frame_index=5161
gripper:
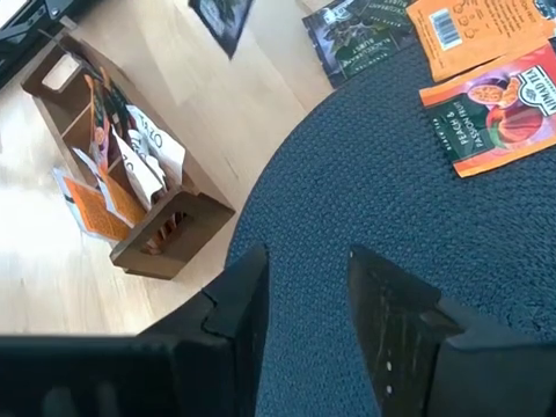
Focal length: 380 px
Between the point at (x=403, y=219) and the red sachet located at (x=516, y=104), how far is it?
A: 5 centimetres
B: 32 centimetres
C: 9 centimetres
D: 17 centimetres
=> C: 9 centimetres
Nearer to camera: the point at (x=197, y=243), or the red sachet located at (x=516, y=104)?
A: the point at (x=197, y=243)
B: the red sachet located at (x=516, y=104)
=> B: the red sachet located at (x=516, y=104)
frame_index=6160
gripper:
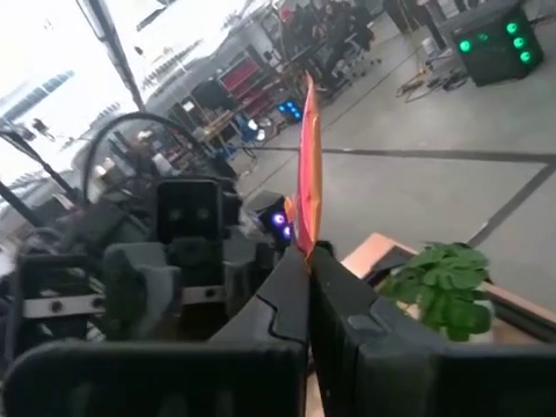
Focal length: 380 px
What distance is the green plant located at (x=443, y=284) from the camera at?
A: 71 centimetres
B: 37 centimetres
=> B: 37 centimetres
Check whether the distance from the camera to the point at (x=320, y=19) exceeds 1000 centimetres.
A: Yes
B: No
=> B: No
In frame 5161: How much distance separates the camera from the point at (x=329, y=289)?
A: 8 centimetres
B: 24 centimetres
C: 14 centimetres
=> B: 24 centimetres
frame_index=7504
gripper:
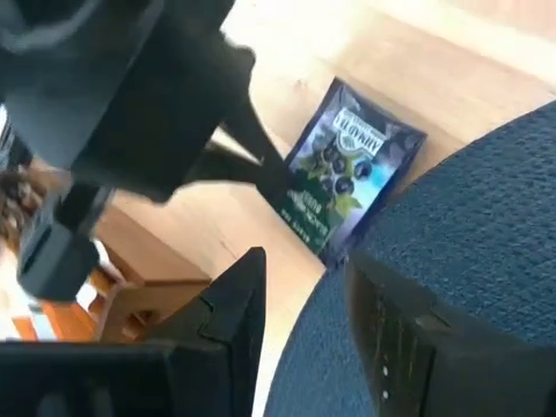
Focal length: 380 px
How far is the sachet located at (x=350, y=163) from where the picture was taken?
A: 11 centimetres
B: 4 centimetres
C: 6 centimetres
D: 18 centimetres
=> D: 18 centimetres
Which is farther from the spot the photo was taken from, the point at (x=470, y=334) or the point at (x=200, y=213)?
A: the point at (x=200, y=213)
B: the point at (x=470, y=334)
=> A: the point at (x=200, y=213)
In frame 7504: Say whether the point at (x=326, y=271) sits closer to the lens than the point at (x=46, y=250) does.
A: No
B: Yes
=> A: No
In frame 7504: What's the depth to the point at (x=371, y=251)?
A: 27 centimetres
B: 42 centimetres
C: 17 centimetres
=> C: 17 centimetres
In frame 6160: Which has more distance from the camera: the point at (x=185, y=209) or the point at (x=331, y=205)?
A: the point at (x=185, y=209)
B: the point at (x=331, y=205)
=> B: the point at (x=331, y=205)
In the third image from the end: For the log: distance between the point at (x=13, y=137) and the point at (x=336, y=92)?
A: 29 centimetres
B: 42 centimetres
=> B: 42 centimetres
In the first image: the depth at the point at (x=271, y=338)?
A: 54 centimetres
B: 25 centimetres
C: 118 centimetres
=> B: 25 centimetres
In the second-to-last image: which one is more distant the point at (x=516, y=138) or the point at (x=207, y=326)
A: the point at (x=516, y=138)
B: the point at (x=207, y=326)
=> A: the point at (x=516, y=138)
